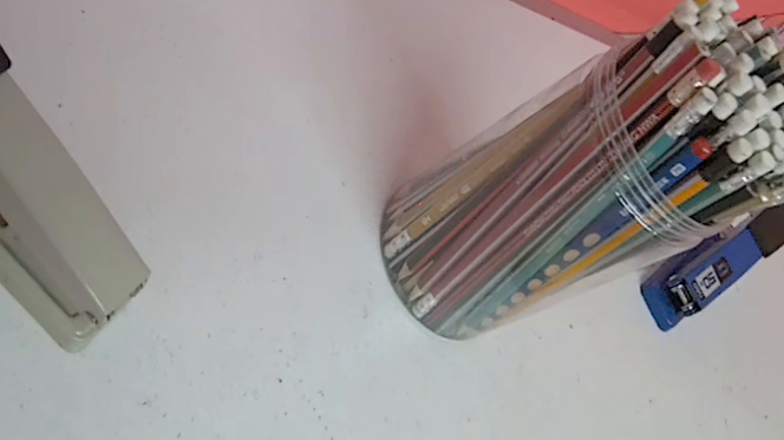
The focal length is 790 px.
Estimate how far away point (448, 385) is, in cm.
38.8
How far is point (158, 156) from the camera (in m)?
0.336
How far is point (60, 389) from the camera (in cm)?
27.6
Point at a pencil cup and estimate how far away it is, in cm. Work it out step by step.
Location: (546, 210)
Endpoints: (510, 116), (587, 285)
Size in pixels = sqrt((587 - 510)**2 + (285 - 116)**2) = 186 px
Physical size ~ 7.5 cm
Distance from the camera = focal length * physical size / size in pixels = 790 * 7.5 / 186 = 31.9 cm
